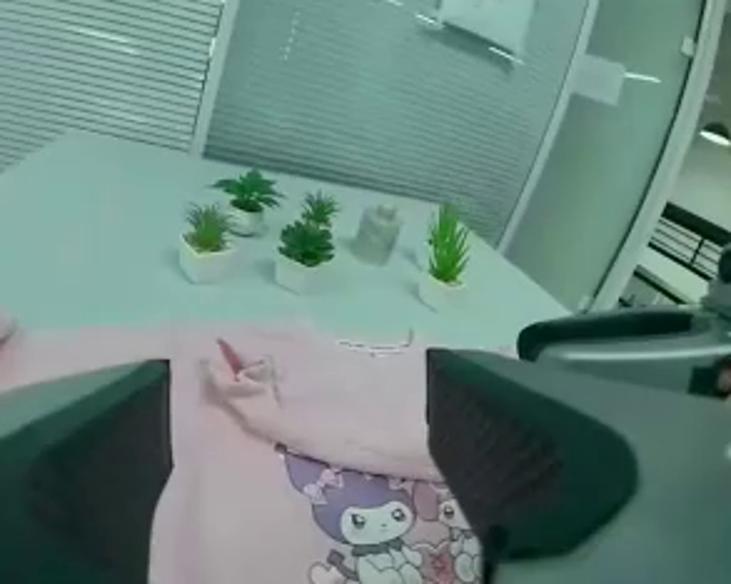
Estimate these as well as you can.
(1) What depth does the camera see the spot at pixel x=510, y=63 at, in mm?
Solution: 1004 mm
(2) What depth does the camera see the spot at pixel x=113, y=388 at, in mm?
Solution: 72 mm
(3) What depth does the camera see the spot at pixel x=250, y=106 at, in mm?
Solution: 816 mm
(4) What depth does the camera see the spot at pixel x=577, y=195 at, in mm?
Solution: 1664 mm
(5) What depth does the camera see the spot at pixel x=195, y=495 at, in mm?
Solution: 229 mm
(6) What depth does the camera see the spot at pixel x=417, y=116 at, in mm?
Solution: 998 mm
